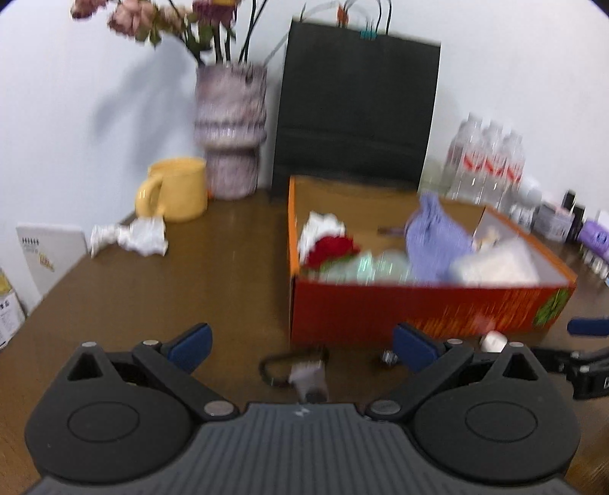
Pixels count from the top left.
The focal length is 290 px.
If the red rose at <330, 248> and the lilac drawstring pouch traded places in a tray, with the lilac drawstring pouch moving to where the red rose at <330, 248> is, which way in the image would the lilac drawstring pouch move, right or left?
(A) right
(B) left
B
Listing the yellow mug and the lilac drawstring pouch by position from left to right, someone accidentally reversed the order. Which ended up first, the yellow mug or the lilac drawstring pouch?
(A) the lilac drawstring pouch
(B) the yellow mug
A
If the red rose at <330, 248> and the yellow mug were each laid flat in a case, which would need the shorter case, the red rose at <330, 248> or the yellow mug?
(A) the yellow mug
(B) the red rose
B
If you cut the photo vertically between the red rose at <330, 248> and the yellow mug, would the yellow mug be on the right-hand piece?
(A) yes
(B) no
B
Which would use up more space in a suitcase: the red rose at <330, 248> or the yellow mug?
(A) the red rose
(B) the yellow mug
B
